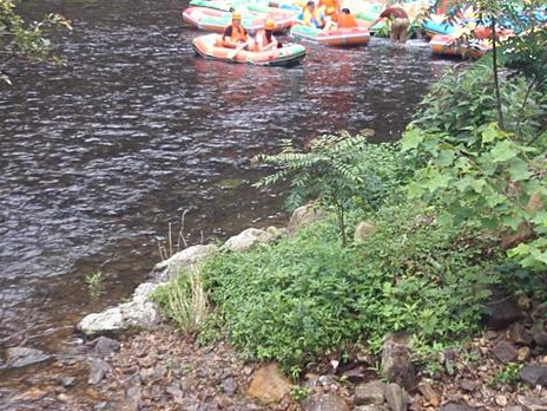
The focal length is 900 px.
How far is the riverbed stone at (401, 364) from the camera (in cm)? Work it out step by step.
Edge pixels: (404, 335), (404, 391)
True size ≈ 35.7 cm
Size in pixels = 391 - 335 = 56 px
Depth = focal length × true size / size in pixels = 900 × 35.7 / 56 = 573.8 cm
